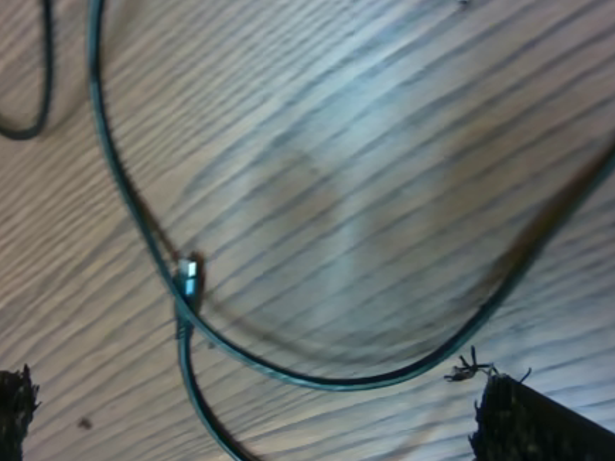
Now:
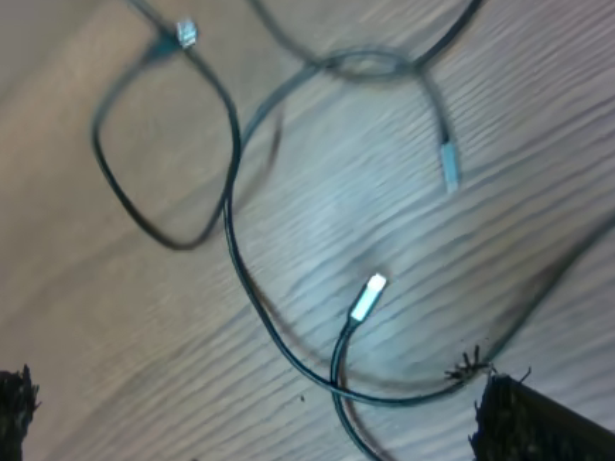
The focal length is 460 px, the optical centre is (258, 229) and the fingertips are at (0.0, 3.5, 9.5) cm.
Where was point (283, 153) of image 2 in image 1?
out of view
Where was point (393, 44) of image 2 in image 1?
out of view
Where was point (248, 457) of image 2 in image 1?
[146, 418]
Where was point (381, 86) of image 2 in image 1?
out of view
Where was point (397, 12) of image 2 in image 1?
out of view
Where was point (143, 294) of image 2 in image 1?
out of view
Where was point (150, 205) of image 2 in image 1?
out of view
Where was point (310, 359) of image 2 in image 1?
[212, 306]
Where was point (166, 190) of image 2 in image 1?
out of view
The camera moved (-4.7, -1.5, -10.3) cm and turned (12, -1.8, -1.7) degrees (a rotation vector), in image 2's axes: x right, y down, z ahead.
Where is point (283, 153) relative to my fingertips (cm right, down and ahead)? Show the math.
In image 1: out of view, so can't triangulate
Estimated depth: about 30.0 cm
Right of the camera = (x - centre x) * depth / focal length = (283 - 258) * 30.0 / 460 = 1.6 cm
Down from the camera = (y - centre y) * depth / focal length = (153 - 229) * 30.0 / 460 = -5.0 cm
Offset = (right, down, depth) - fingertips = (1.6, -5.0, 30.0) - (0.0, 3.5, 9.5) = (1.6, -8.5, 20.5) cm
Between the fingers? no
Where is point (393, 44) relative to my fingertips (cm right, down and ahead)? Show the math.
In image 1: out of view, so can't triangulate
Estimated depth: about 27.3 cm
Right of the camera = (x - centre x) * depth / focal length = (393 - 258) * 27.3 / 460 = 8.0 cm
Down from the camera = (y - centre y) * depth / focal length = (44 - 229) * 27.3 / 460 = -11.0 cm
Offset = (right, down, depth) - fingertips = (8.0, -11.0, 27.3) - (0.0, 3.5, 9.5) = (8.0, -14.5, 17.8) cm
Between the fingers? no
